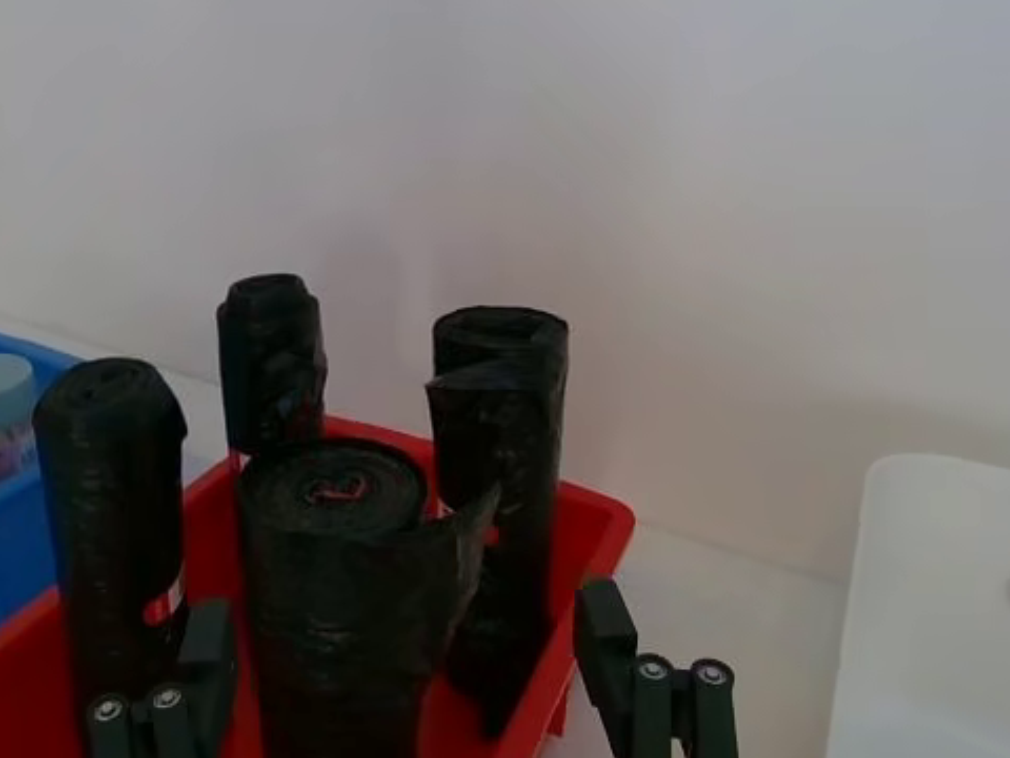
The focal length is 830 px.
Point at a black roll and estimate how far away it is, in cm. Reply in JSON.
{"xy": [358, 584], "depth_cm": 18.9}
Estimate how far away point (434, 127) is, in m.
0.439
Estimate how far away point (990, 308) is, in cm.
34.2
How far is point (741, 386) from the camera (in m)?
0.409
